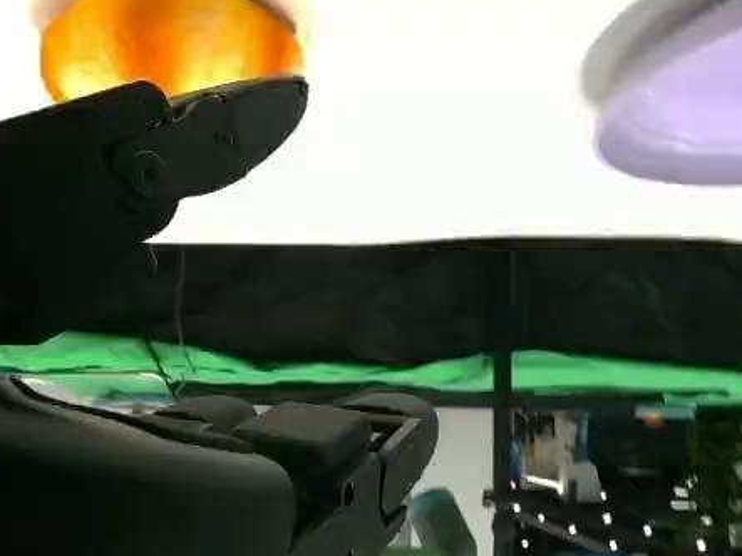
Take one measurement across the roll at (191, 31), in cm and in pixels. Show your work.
True span ≈ 9.5 cm
Opposite edges: (41, 38), (293, 27)
Span in the image = √((293 − 41)² + (38 − 27)²) = 252 px
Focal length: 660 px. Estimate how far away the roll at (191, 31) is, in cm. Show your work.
Depth = focal length × true span ÷ span in the image = 660 × 9.5 ÷ 252 = 24.9 cm
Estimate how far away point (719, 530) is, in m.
3.781
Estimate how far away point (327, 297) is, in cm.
87.7
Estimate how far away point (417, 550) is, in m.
1.377
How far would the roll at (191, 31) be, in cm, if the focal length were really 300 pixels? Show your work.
Depth = focal length × true span ÷ span in the image = 300 × 9.5 ÷ 252 = 11.3 cm
